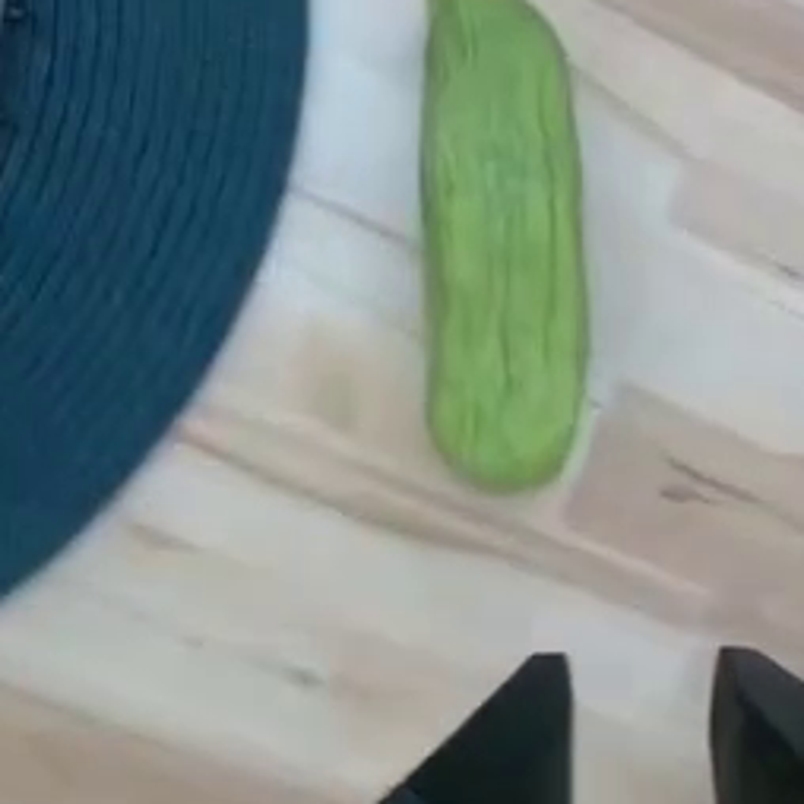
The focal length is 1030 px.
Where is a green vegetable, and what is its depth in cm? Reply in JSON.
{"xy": [501, 156], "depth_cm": 23.4}
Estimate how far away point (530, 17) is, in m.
0.240
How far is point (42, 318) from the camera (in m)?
0.257
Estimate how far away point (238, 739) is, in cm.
27.8
